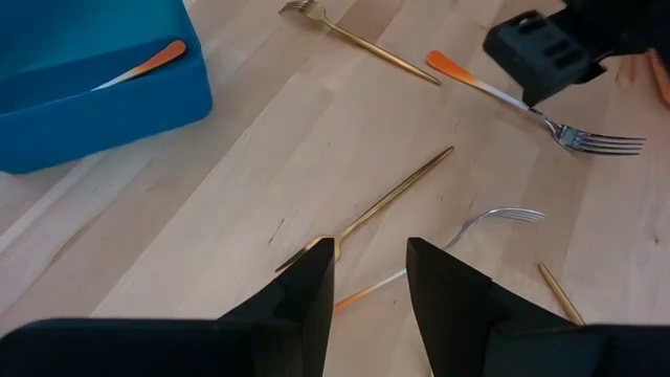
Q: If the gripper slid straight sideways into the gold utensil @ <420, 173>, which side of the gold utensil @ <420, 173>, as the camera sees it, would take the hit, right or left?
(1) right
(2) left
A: 2
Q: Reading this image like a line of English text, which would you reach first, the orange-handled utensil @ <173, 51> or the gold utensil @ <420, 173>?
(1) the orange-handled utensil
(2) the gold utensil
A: 1
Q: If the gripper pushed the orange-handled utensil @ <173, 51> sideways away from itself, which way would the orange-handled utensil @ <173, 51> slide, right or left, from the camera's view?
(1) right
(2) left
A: 2
